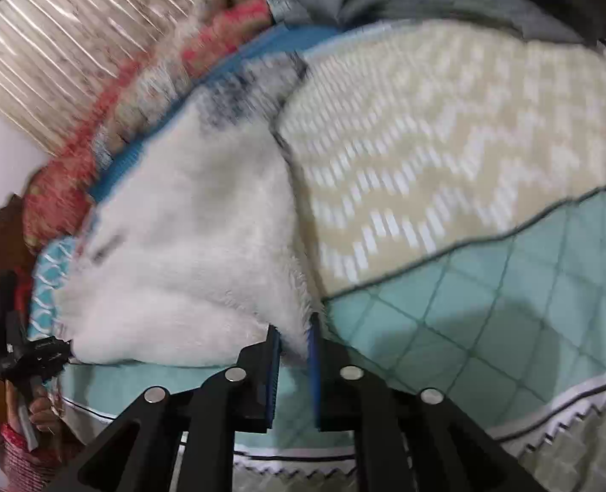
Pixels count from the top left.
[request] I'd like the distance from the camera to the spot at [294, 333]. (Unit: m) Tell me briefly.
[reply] The spot at [294, 333] appears at a camera distance of 0.115 m.
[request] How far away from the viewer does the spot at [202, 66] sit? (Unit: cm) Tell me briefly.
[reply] The spot at [202, 66] has a depth from the camera of 48.0 cm.
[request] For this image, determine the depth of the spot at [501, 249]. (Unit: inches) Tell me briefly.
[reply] The z-distance from the camera to the spot at [501, 249] is 3.6 in.
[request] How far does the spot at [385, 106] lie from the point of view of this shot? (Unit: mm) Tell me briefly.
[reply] The spot at [385, 106] appears at a camera distance of 167 mm.
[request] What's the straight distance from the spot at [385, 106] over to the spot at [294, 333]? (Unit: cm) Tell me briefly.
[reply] Measured in 3D, the distance from the spot at [385, 106] to the spot at [294, 333] is 16.7 cm.
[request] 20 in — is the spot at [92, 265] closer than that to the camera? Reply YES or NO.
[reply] YES
